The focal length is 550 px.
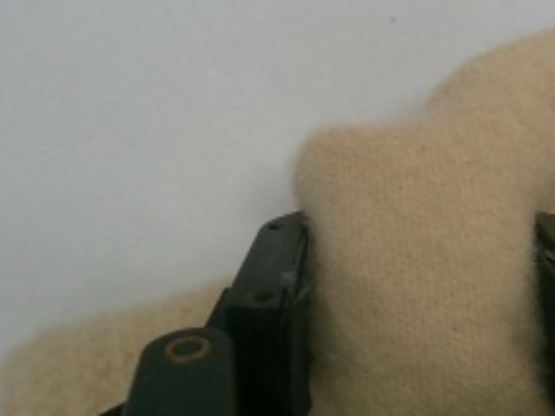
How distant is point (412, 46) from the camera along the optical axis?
14.5 centimetres

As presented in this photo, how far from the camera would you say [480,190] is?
0.088 metres

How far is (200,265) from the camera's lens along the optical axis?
0.129 m

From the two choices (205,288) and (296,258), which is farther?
(205,288)

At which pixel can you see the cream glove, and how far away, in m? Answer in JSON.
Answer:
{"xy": [430, 339], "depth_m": 0.079}

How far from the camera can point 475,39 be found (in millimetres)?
143

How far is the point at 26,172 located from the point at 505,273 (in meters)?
0.117

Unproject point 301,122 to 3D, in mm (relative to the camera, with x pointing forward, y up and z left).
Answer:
(140, 22, -6)

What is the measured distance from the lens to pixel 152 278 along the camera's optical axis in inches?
5.11

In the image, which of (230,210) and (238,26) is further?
(238,26)

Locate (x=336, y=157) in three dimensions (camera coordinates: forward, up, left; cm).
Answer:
(9.4, 0.9, -1.0)

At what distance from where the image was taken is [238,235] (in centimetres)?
13.0

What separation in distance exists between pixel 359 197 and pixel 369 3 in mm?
85

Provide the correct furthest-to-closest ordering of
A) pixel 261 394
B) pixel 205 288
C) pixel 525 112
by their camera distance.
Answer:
pixel 205 288
pixel 525 112
pixel 261 394

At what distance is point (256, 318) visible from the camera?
0.072m

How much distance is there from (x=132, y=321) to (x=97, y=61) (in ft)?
0.239

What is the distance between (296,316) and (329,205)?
0.023 meters

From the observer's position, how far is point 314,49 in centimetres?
14.9
